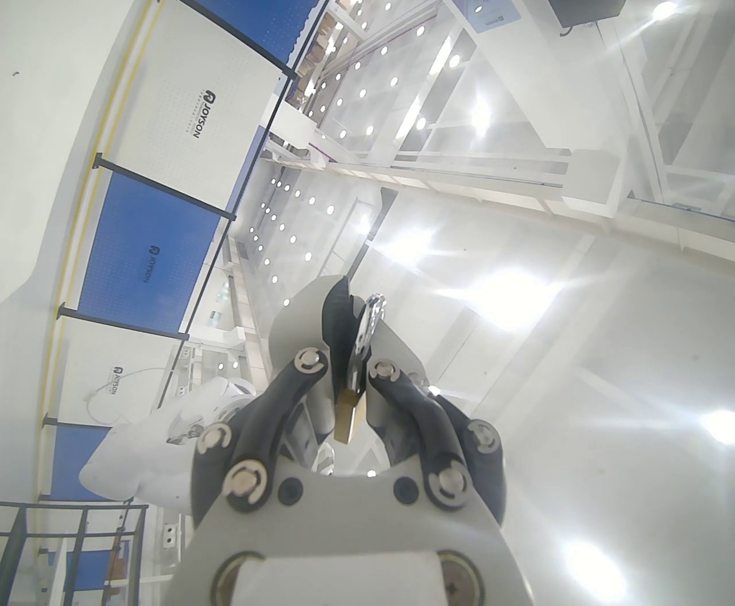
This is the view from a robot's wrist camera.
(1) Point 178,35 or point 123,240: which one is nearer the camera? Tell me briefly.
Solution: I'd say point 178,35.
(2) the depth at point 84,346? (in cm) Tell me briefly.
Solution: It's 273 centimetres away.
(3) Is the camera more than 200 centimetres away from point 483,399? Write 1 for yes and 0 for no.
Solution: 1
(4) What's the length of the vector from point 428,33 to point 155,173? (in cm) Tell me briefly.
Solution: About 659 centimetres, straight-line.
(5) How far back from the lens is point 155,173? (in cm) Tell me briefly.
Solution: Somewhere near 237 centimetres.
